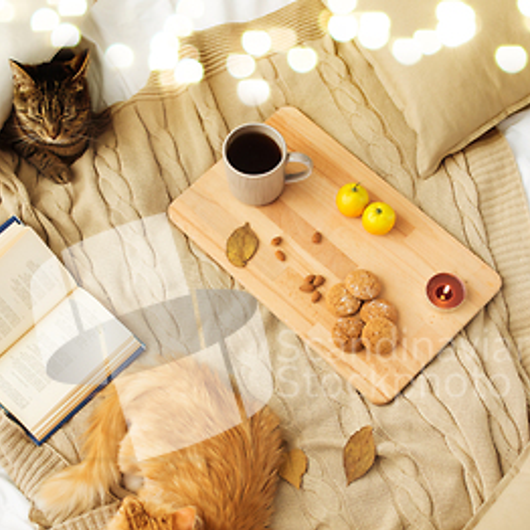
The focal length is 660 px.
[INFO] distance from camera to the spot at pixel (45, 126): 89.6 cm
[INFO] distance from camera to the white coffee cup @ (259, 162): 89.5 cm
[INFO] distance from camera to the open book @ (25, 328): 92.2 cm
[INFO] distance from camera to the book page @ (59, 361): 91.1 cm
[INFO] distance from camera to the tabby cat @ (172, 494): 85.1 cm
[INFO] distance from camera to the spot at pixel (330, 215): 92.9 cm
